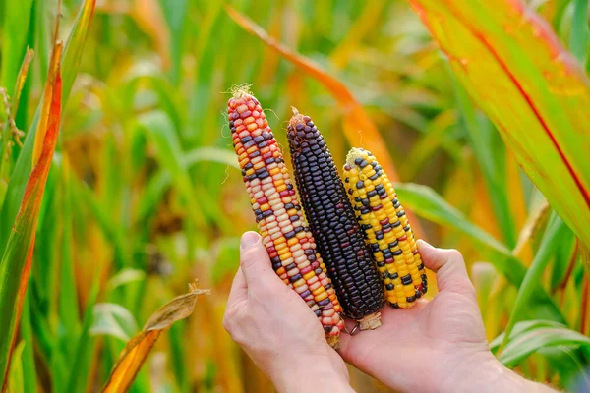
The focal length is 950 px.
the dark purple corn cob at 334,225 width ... 0.03 m
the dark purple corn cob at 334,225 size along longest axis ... 0.17 m
